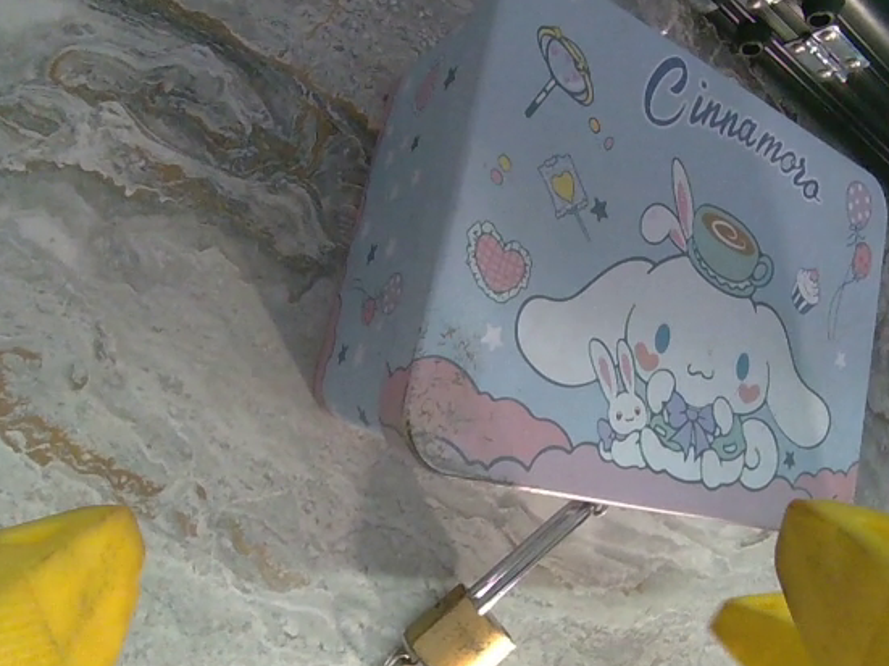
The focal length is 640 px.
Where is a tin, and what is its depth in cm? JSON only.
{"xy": [615, 236], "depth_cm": 16.6}
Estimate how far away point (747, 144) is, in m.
0.192
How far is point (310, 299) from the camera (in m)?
0.202
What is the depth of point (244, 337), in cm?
19.2
